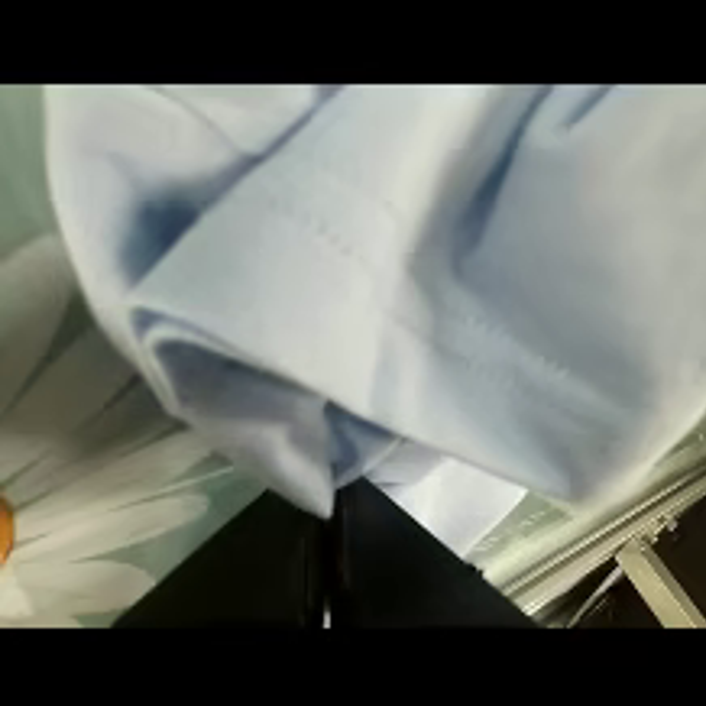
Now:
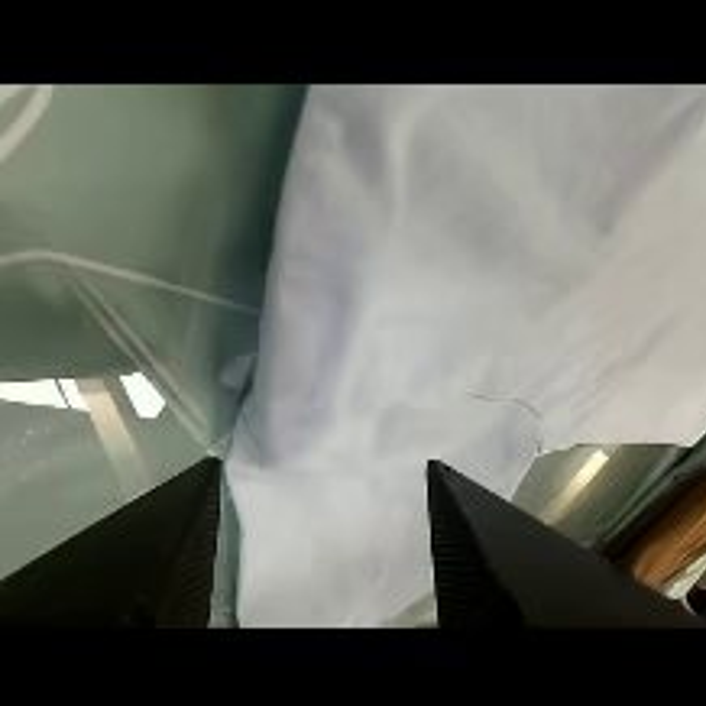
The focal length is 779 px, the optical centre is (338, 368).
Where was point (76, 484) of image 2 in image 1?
out of view
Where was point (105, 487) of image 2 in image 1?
out of view
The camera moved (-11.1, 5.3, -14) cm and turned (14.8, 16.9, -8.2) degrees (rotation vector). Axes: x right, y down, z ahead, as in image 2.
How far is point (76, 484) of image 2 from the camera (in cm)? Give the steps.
In image 1: out of view, so can't triangulate
Depth ≈ 18.4 cm
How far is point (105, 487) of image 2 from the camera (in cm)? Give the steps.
In image 1: out of view, so can't triangulate
Depth ≈ 19.2 cm
